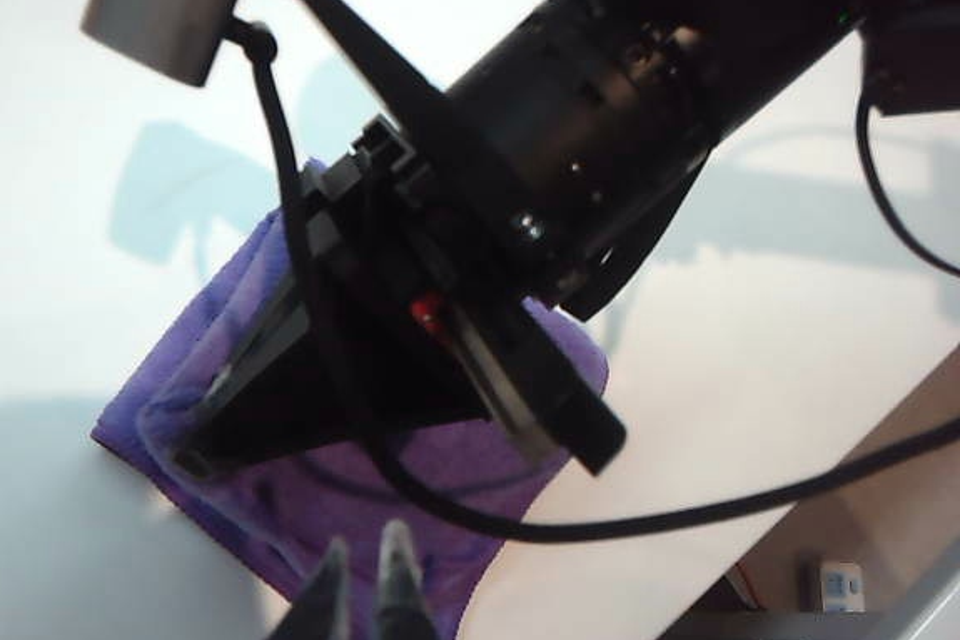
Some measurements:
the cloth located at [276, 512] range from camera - 10.8 inches
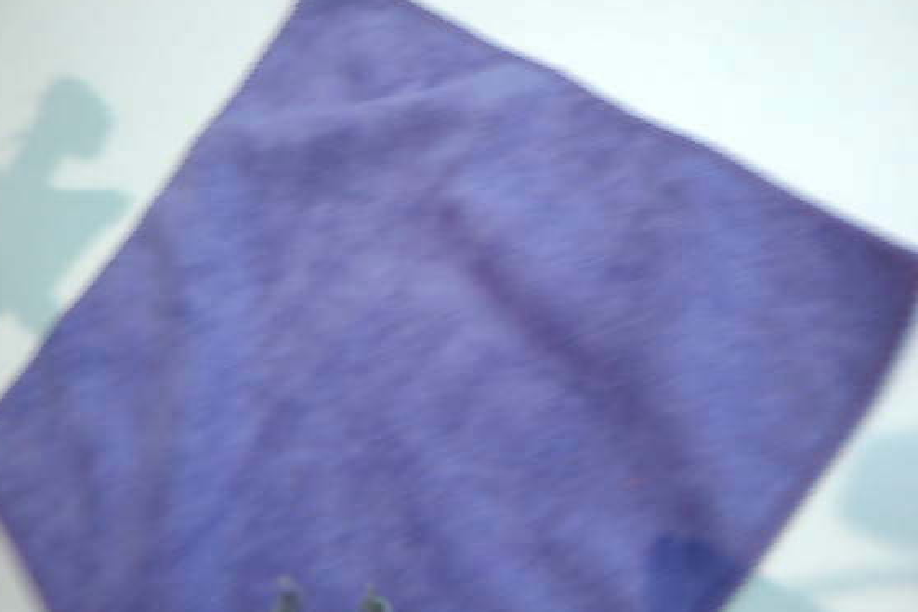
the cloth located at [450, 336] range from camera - 10.7 inches
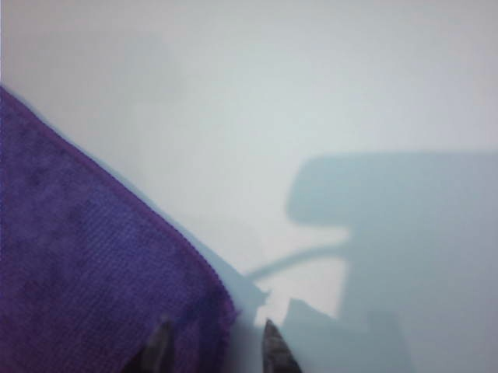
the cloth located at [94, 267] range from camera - 5.2 inches
